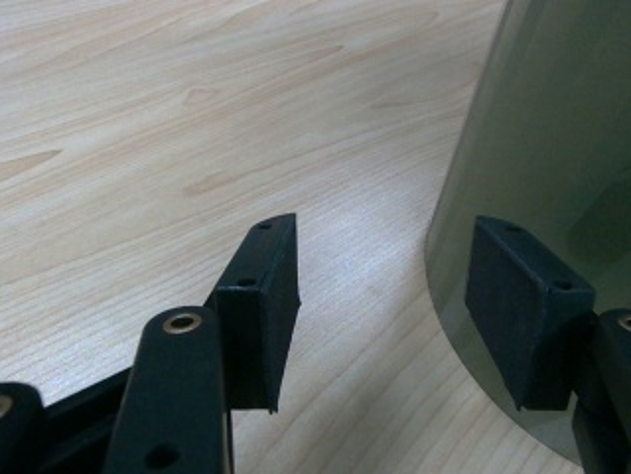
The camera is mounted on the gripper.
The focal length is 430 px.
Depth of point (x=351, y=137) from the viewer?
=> Its depth is about 22.9 cm.
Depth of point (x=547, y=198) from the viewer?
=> Its depth is about 9.0 cm.
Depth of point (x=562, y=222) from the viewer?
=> Its depth is about 8.9 cm.
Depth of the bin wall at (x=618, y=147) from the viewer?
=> Its depth is about 8.7 cm.
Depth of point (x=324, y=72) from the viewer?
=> Its depth is about 26.1 cm.
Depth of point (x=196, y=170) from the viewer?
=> Its depth is about 20.5 cm.
